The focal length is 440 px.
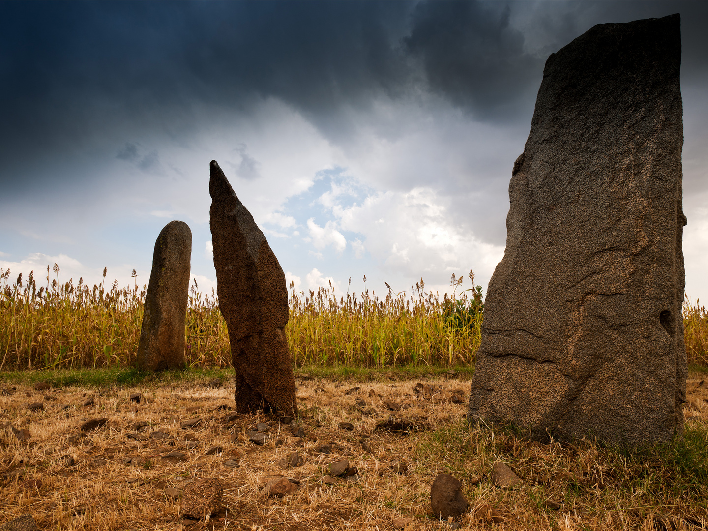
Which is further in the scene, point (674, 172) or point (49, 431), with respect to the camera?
point (49, 431)

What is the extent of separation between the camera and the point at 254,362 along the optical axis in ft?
12.0

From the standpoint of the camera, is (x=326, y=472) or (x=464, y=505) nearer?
(x=464, y=505)

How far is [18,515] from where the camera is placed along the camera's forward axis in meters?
2.33

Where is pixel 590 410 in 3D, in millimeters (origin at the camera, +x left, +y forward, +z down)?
(-1523, 2874, 938)

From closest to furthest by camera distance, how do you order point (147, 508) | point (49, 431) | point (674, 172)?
point (147, 508) → point (674, 172) → point (49, 431)

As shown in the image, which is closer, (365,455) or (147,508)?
(147,508)

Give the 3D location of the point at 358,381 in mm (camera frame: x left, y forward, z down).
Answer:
(-58, 6207, 1628)

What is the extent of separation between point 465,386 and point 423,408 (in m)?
1.54

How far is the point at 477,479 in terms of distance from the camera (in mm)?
2644

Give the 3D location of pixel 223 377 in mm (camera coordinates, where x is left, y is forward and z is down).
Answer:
(1866, 6330, 1608)

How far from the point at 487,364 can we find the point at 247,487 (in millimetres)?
1841

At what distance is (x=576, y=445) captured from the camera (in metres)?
2.89

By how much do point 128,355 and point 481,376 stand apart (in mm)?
6413

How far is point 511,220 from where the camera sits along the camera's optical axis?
338 cm

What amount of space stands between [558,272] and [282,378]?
2276 millimetres

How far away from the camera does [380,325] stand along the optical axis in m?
8.30

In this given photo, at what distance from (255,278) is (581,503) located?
2.58m

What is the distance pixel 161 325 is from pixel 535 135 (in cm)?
530

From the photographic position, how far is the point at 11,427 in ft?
11.6

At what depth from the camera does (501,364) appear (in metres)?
3.20

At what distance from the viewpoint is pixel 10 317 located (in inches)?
304

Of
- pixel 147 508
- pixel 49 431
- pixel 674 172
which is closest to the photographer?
pixel 147 508
